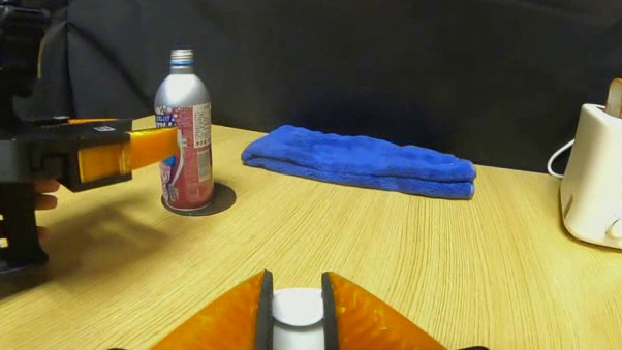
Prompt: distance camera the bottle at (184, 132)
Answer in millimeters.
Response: 327 mm

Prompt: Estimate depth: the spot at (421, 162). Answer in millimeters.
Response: 487 mm

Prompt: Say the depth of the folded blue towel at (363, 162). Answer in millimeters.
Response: 503 mm

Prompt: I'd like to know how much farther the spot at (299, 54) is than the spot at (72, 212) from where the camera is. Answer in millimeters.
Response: 209 mm

